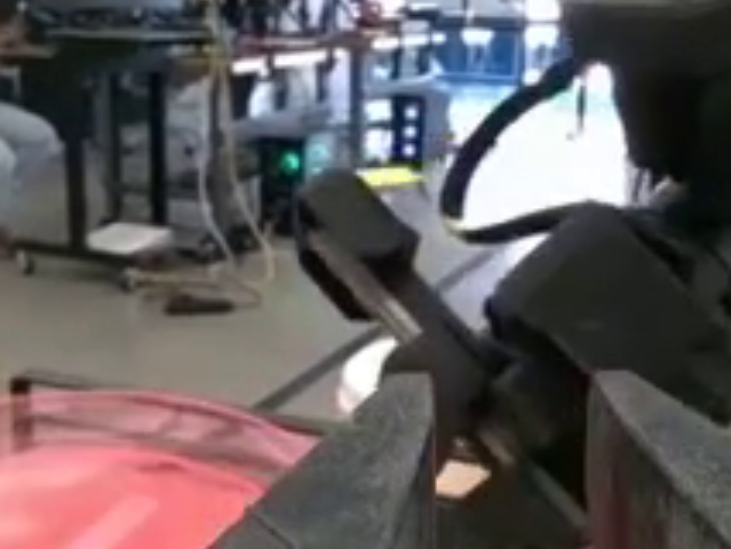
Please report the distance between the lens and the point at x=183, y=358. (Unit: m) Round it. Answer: roughly 3.32m
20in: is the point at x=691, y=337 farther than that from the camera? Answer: no
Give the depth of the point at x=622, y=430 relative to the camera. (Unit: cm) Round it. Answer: roughly 9cm
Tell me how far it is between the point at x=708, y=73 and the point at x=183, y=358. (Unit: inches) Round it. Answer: roughly 123in
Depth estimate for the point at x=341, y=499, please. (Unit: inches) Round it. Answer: roughly 3in
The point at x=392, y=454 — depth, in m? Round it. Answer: roughly 0.09m
